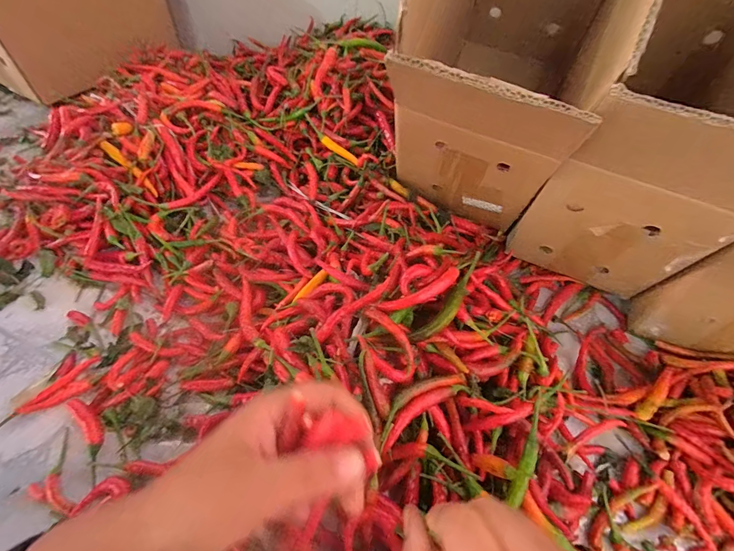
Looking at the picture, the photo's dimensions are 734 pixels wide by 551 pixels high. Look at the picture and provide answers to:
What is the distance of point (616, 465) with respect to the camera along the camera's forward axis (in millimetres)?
311

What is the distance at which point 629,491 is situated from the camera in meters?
0.29

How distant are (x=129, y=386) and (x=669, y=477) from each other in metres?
0.47

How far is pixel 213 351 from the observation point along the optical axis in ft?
1.06

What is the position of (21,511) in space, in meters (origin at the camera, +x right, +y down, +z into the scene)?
(-0.252, 0.173, 0.258)

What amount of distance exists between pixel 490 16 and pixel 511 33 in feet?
0.12

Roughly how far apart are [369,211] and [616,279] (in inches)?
10.91

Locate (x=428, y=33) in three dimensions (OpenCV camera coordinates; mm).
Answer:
(84, -333, 486)

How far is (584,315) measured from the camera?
0.41 metres

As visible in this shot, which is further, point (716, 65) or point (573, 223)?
point (716, 65)

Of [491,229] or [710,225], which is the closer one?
[710,225]

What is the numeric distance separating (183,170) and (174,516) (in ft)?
1.28

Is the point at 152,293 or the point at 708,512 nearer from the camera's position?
the point at 708,512

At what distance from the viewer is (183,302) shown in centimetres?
37.1

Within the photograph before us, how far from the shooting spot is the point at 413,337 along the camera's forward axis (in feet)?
0.90

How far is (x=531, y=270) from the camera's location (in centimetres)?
43.9

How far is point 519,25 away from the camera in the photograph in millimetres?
460

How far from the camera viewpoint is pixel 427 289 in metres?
0.28

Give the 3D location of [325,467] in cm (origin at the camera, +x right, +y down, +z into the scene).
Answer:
(-2.0, 9.4, 17.4)

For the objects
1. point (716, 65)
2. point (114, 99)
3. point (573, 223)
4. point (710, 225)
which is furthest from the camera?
point (114, 99)

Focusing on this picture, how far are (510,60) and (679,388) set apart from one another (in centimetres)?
44.6

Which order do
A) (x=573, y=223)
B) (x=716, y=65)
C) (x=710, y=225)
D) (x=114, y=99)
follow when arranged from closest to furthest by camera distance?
1. (x=710, y=225)
2. (x=573, y=223)
3. (x=716, y=65)
4. (x=114, y=99)

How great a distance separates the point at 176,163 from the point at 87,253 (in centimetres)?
14.4
